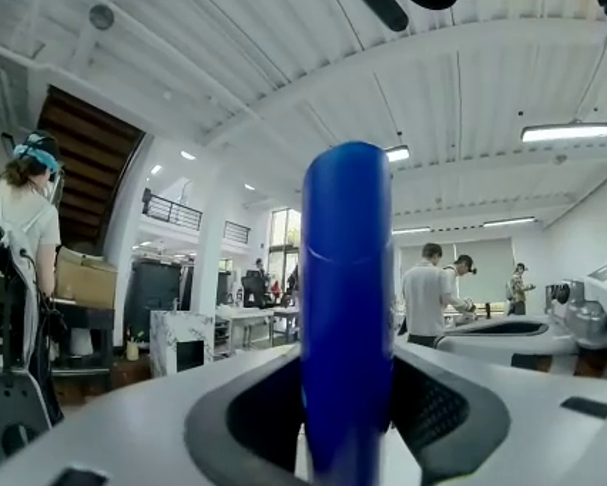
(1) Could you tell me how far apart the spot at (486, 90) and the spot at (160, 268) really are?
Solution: About 375.7 cm.
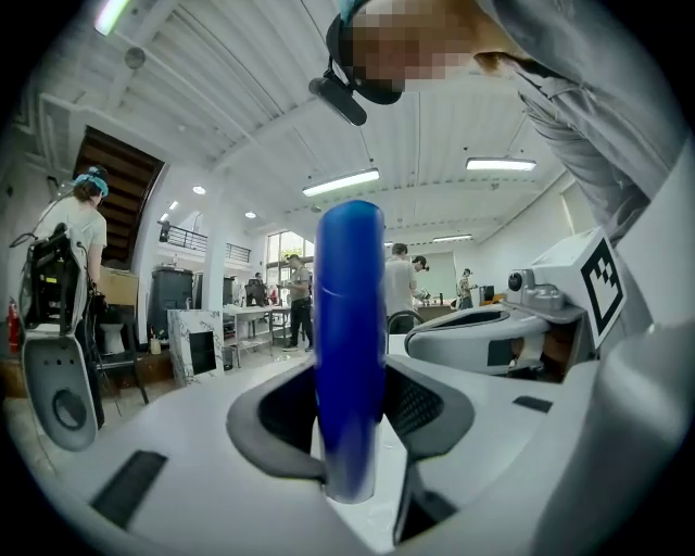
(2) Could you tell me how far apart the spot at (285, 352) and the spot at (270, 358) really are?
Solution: About 34.0 cm.
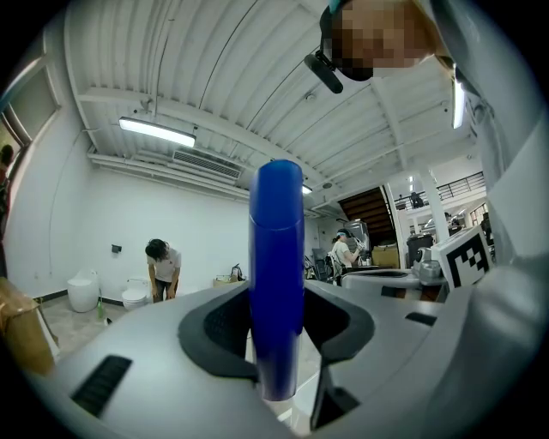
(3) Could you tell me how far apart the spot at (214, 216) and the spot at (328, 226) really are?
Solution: About 429.7 cm.
